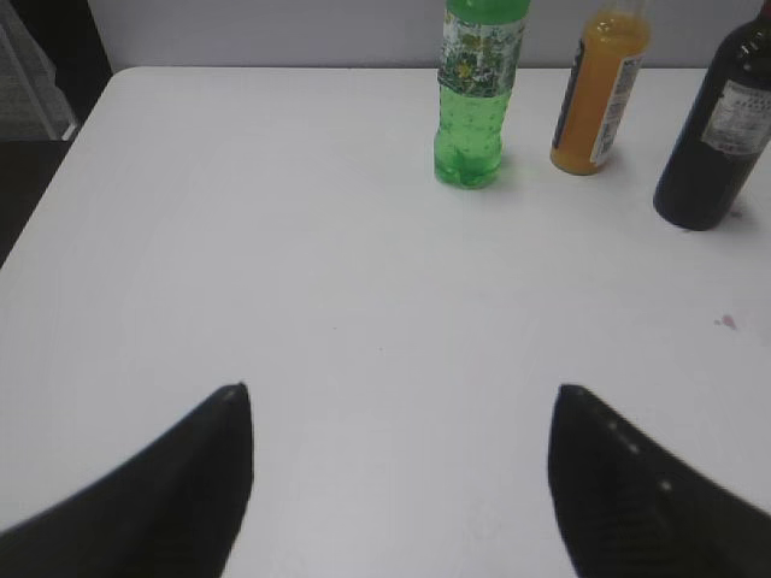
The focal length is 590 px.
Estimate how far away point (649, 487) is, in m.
0.08
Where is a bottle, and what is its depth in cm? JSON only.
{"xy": [483, 29], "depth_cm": 43.1}
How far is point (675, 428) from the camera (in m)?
0.37
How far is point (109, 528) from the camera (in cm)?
7.0
